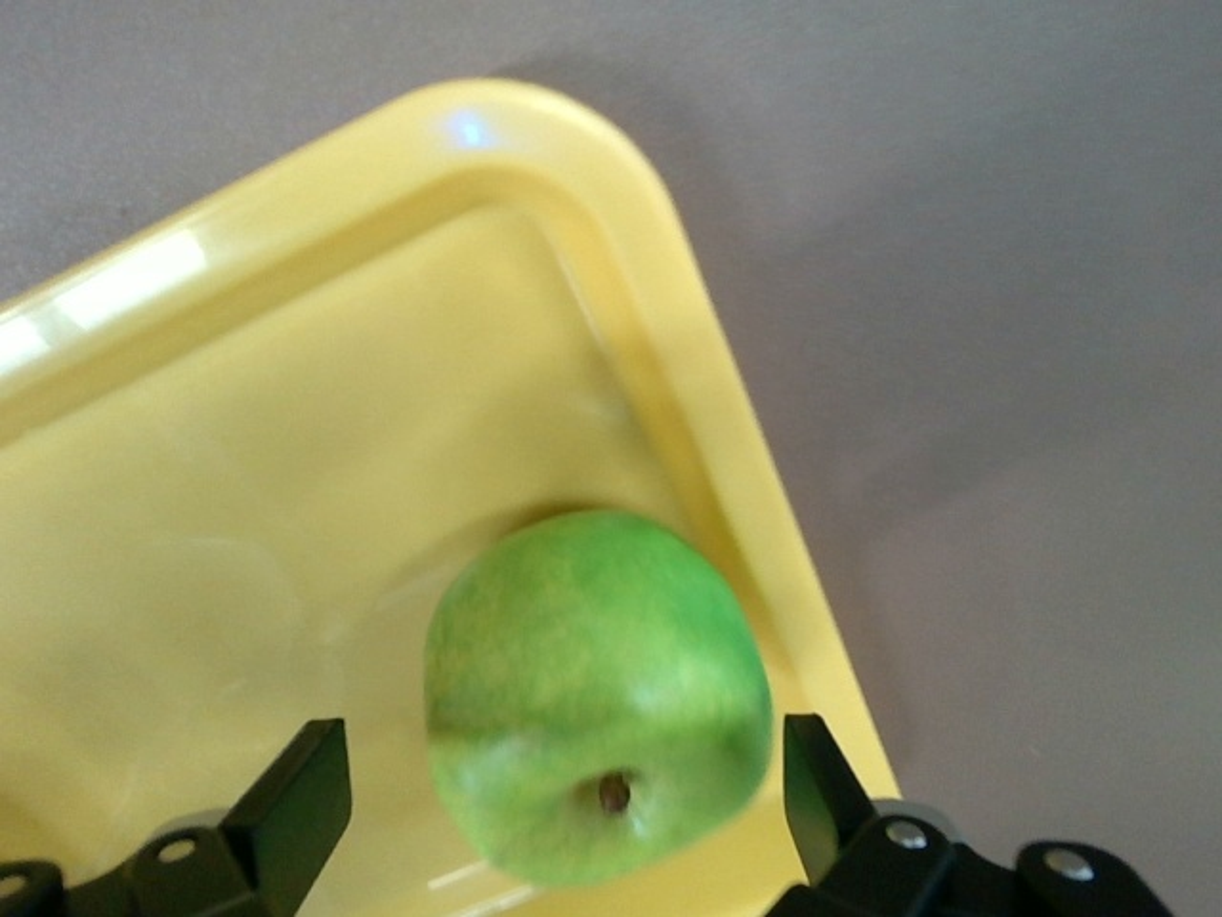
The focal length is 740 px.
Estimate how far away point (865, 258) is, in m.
0.18
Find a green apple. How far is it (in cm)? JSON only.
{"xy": [594, 692], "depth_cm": 14.5}
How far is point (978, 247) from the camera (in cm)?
17.7
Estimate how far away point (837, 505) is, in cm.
20.7
